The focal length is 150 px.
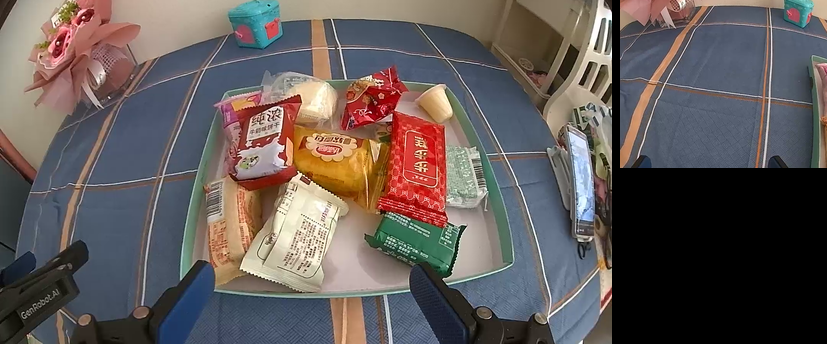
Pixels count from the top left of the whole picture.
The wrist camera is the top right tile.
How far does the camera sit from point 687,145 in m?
0.20

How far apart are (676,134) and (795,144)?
18.7 cm

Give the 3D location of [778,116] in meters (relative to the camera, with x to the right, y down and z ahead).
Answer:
(0.087, 0.048, 0.217)

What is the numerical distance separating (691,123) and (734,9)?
0.41 meters

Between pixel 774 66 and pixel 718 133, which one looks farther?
pixel 774 66

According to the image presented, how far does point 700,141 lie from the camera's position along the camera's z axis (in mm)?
204

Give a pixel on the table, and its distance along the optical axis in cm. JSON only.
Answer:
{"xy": [709, 107], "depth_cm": 23.9}

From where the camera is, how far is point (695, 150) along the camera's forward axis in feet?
0.64

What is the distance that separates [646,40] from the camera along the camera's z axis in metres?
0.42

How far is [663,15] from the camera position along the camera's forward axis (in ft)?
1.18

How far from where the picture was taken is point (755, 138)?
19.9cm

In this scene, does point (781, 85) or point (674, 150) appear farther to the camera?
point (781, 85)

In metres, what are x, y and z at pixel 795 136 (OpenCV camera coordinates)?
(0.111, 0.073, 0.193)

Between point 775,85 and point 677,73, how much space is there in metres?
0.19

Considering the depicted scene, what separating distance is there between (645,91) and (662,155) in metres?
0.15

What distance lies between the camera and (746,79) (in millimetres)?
268

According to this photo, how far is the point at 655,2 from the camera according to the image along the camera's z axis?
1.060ft

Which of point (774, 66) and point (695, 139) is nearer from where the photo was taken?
point (695, 139)
